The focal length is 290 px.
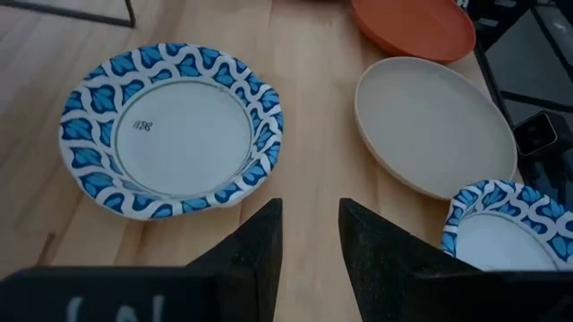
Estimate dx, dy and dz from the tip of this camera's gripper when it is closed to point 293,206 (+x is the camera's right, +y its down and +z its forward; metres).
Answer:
(-0.006, 0.022, 0.170)

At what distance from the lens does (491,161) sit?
0.335 metres

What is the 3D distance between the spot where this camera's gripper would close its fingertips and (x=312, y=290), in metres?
0.163

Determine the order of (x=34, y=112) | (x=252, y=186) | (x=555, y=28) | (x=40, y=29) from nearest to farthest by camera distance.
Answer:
1. (x=252, y=186)
2. (x=34, y=112)
3. (x=40, y=29)
4. (x=555, y=28)

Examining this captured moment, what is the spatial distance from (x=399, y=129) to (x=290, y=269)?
0.210 m

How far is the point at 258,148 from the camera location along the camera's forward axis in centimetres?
27.1

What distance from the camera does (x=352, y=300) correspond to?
0.249 metres

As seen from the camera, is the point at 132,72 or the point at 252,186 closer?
the point at 252,186

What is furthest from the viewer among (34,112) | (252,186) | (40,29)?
(40,29)

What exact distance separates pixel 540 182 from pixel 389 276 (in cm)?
38.8

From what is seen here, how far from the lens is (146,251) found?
0.235m

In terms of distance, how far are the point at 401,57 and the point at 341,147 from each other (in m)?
0.153

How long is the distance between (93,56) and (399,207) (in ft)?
1.220

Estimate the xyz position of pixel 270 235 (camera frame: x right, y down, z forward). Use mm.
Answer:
(-5, 19, 76)

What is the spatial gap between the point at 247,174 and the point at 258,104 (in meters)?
0.085

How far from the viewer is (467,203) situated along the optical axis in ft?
0.886

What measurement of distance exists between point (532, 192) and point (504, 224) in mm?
41

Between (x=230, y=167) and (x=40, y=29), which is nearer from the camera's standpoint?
(x=230, y=167)

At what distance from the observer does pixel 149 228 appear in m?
0.244

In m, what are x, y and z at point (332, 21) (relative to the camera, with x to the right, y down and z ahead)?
(0.066, -0.214, 0.435)

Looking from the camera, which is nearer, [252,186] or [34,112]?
[252,186]

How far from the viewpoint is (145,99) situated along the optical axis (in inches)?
11.70

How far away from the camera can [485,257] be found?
0.285 metres

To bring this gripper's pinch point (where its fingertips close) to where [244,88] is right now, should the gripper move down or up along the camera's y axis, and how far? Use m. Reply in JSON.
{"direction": "up", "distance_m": 0.097}

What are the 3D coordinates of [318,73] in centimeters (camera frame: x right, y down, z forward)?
(3.8, -11.7, 37.4)

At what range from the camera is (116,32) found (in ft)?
1.123

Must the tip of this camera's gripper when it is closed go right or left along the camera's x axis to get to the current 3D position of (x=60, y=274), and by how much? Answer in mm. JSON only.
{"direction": "left", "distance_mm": 38}
